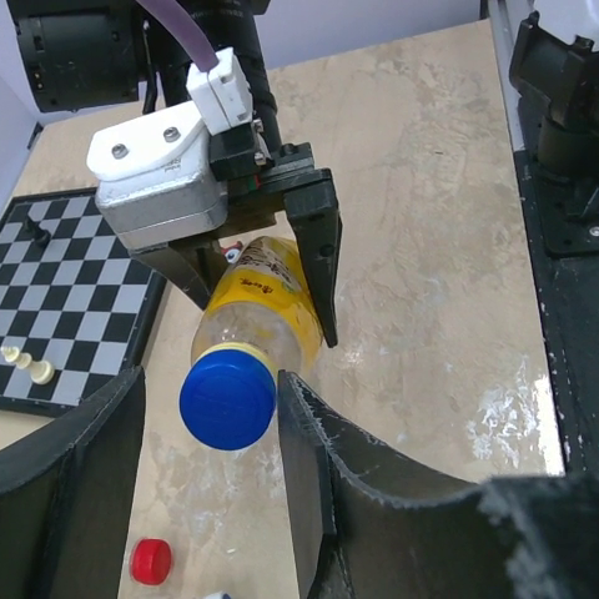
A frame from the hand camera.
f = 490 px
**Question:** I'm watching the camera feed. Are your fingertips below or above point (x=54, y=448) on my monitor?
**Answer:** Above.

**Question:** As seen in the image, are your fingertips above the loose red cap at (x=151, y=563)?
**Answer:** Yes.

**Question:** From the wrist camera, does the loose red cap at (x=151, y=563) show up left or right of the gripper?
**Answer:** Left.

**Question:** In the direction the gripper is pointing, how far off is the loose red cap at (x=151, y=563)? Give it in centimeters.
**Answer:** 1.5 cm.

